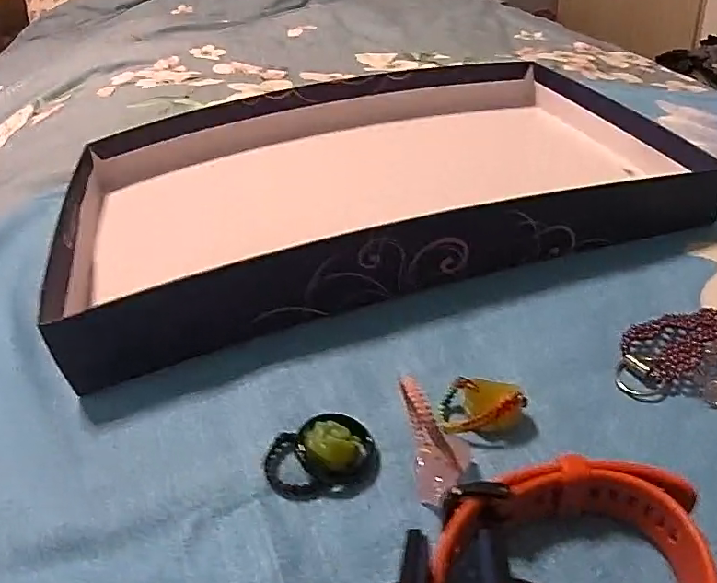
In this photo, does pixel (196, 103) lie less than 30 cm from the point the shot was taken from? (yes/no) no
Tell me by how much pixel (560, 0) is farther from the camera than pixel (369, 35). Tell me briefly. Around 134.6 cm deeper.
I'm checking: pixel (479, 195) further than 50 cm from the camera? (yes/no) no
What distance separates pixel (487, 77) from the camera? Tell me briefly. Looks like 36.5 cm.
